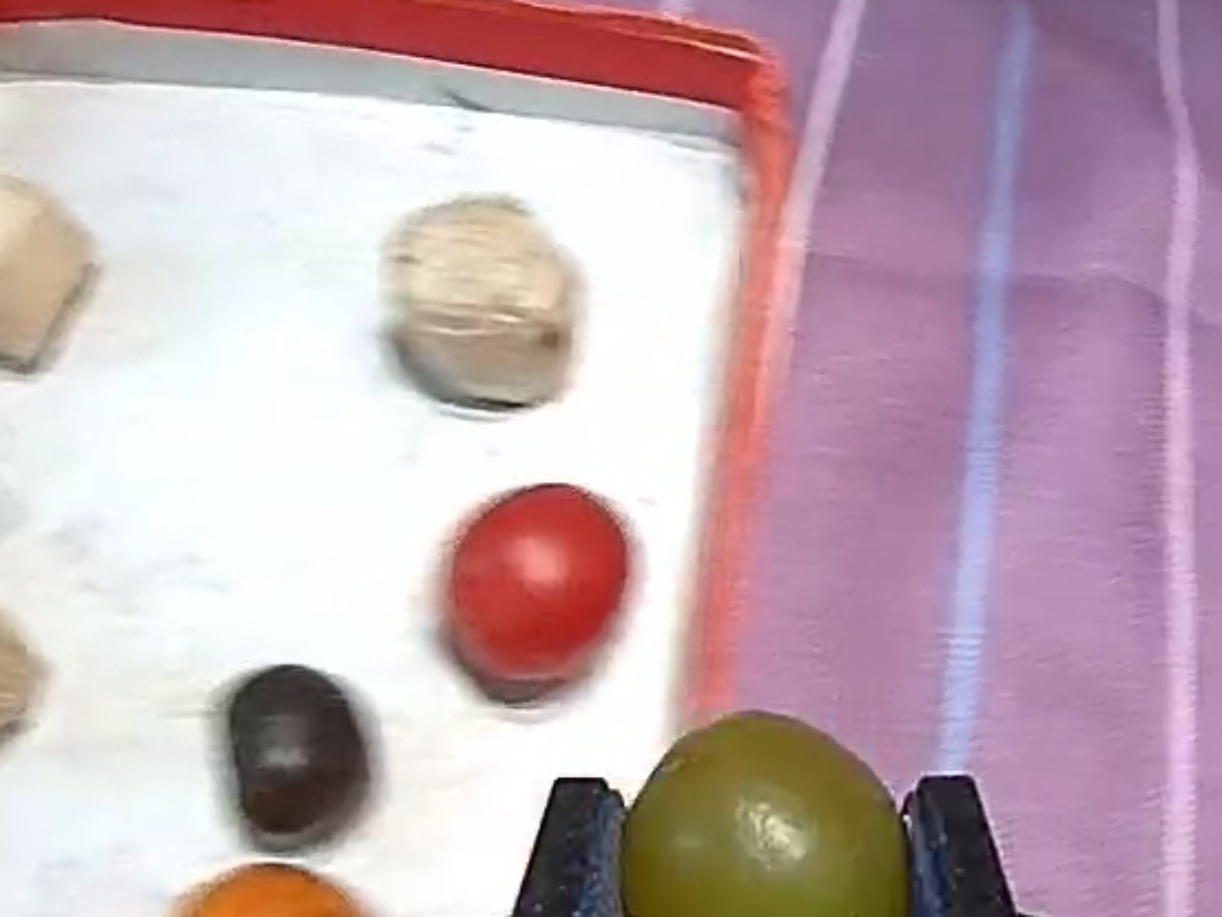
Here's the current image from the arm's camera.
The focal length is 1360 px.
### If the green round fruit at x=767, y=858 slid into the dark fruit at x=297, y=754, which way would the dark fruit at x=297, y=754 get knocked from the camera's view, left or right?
left

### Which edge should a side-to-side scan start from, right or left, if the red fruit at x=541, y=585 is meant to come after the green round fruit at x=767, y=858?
right

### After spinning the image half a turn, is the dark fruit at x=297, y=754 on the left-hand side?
no

